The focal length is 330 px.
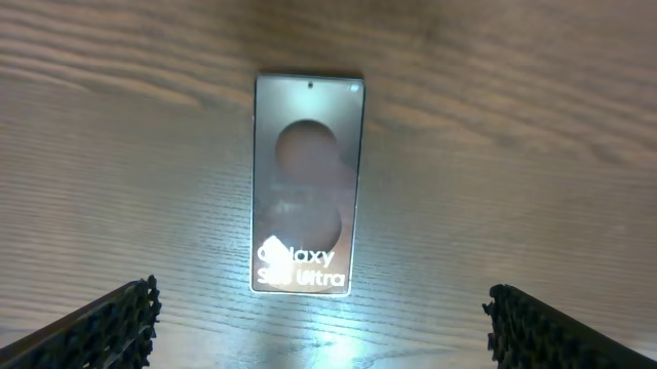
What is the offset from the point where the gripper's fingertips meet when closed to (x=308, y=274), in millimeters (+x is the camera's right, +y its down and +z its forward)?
(-16, 34, 160)

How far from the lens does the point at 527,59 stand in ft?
0.792

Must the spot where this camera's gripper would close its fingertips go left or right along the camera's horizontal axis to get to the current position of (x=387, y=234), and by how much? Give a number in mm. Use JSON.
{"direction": "right", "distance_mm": 45}

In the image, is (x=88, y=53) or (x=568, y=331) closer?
(x=568, y=331)

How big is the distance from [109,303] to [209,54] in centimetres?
19.2

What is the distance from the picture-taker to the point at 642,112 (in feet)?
0.841

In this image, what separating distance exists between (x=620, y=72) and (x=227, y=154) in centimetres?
30.0

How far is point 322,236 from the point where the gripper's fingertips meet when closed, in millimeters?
156

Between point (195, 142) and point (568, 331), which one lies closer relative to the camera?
point (568, 331)

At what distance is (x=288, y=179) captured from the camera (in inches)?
9.61

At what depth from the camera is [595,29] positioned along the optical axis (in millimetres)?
240

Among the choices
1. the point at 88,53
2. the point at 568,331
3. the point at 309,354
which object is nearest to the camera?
the point at 568,331

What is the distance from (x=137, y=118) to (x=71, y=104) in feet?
0.144

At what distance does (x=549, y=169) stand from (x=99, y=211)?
345mm

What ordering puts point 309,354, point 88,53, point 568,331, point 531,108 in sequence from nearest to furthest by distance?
1. point 568,331
2. point 88,53
3. point 531,108
4. point 309,354

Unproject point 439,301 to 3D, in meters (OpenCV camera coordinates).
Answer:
(0.091, 0.098, 0.279)

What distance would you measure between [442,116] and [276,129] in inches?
4.81

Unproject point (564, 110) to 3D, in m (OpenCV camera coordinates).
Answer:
(0.178, -0.057, 0.252)

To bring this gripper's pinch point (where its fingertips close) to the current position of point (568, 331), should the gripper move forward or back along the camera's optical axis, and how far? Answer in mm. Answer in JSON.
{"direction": "back", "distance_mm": 29}

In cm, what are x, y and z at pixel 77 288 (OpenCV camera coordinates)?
(-19.5, 8.0, 25.4)

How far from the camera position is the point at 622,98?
0.253 m

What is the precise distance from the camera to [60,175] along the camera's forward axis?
0.773 feet

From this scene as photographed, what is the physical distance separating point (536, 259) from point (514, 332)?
0.760 ft

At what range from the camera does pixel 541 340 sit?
0.074 metres

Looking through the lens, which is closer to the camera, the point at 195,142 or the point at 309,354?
the point at 195,142

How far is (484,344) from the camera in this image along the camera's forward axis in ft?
0.956

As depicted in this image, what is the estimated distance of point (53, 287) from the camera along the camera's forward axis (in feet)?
0.828
